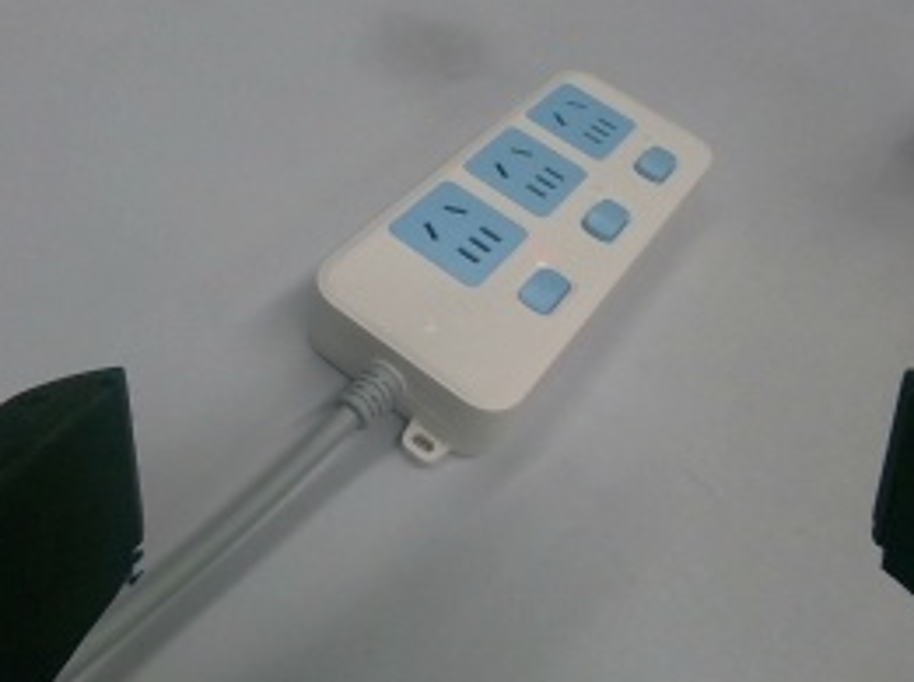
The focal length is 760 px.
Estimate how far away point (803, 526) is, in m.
0.238
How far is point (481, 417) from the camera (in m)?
0.209
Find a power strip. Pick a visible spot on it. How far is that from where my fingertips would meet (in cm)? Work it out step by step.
Where the fingertips would meet: pixel (502, 393), depth ≈ 11.4 cm
Power strip: pixel (467, 285), depth ≈ 22.9 cm
Forward = object depth − fingertip depth = 22.9 − 11.4 = 11.5 cm
Right of the fingertips ≈ -0.1 cm
Down from the fingertips ≈ -2.5 cm
Straight-line distance = √(forward² + right² + down²) = √(11.5² + (-0.1)² + (-2.5)²) = 11.8 cm
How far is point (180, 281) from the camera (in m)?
0.246
